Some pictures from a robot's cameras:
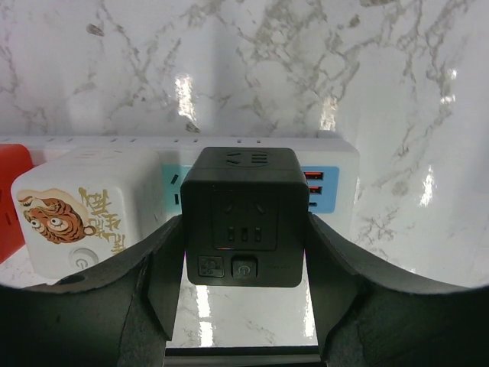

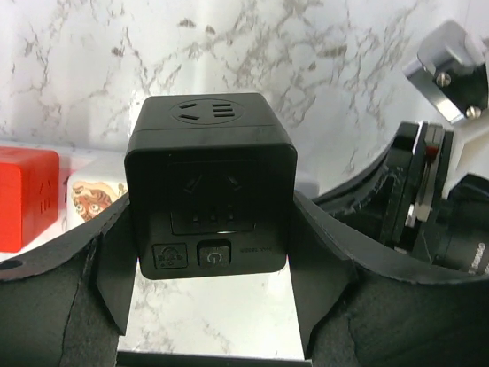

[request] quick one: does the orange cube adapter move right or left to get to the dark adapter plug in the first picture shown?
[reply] right
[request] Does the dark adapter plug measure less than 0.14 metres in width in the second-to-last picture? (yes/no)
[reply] yes
